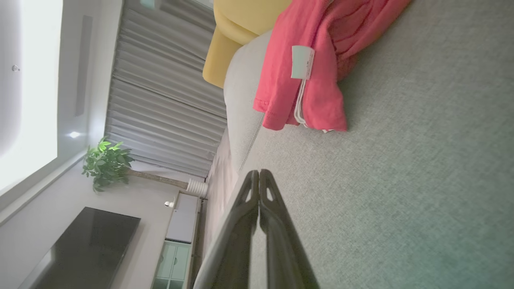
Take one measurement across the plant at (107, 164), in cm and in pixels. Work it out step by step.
Real span ≈ 74.7 cm
Edges: (101, 191), (112, 145)
Apparent span = √((112 − 101)² + (191 − 145)²) = 47 px
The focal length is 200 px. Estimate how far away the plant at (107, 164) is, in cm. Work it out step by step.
Depth = focal length × real span / apparent span = 200 × 74.7 / 47 = 317.9 cm
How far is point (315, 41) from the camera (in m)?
0.173
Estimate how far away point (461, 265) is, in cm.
9.3
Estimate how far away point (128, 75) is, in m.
3.242
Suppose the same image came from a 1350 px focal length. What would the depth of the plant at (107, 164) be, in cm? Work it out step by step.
Depth = focal length × real span / apparent span = 1350 × 74.7 / 47 = 2145.6 cm
